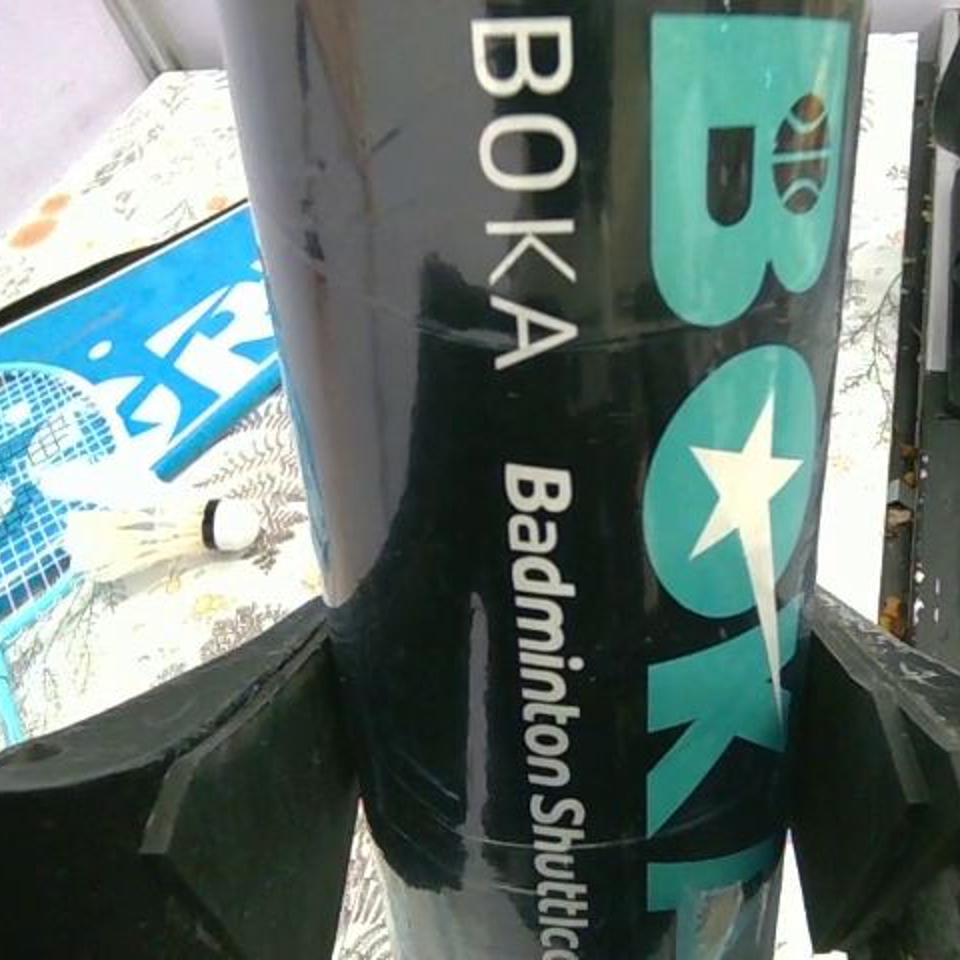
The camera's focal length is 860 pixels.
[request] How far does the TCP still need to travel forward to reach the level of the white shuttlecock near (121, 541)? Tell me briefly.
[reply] 169 mm forward.
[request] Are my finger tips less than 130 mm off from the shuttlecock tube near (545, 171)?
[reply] yes
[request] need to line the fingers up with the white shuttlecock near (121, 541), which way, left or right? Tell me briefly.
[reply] I'm going with left.
